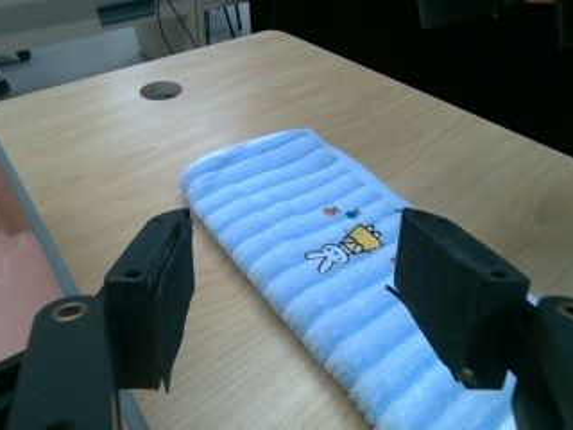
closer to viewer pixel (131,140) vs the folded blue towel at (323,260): the folded blue towel at (323,260)
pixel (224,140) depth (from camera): 37.8 centimetres
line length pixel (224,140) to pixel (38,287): 20.9 centimetres
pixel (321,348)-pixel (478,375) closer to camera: pixel (478,375)
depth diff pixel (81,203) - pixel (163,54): -141.1 centimetres
